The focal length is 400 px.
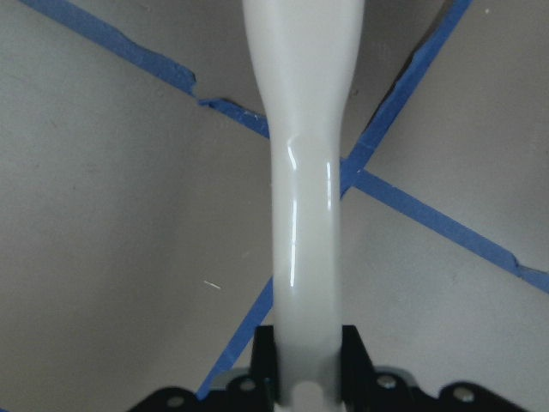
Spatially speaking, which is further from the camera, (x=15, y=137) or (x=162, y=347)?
(x=162, y=347)

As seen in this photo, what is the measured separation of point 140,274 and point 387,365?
15.5cm

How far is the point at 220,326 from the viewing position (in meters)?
0.228

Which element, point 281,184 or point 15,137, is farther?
point 15,137

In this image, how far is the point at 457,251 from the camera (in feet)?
0.697

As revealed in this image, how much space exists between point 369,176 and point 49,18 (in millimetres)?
160

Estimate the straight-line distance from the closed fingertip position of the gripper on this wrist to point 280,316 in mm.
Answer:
30

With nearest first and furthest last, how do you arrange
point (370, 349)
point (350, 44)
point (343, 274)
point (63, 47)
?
1. point (350, 44)
2. point (63, 47)
3. point (343, 274)
4. point (370, 349)

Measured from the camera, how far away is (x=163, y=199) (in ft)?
0.656

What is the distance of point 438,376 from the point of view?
0.244 meters

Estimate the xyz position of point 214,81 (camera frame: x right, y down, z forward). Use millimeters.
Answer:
(-29, -55, 180)

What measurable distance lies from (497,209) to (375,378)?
132mm

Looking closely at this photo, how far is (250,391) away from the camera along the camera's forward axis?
10.9 cm

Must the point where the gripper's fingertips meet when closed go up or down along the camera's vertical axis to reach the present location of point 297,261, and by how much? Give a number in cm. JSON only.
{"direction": "up", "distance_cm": 4.0}

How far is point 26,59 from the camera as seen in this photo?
0.175 m

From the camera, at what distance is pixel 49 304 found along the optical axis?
0.723 ft

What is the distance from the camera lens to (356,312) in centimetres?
22.5

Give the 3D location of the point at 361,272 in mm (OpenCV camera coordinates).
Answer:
(44, 37, 215)

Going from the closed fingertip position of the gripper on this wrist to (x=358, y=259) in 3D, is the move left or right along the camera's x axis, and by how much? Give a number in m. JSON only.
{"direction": "right", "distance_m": 0.031}

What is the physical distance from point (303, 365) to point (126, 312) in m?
0.127

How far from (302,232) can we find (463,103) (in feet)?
0.347

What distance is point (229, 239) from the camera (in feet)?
0.684

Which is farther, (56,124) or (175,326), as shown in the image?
(175,326)

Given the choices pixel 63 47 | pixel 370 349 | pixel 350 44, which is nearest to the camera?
pixel 350 44

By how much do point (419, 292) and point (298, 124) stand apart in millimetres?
137

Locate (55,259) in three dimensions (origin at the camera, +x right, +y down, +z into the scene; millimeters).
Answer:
(-120, 30, 211)

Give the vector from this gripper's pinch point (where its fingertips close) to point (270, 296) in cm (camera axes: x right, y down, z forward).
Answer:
(-1.6, -0.8, 6.2)
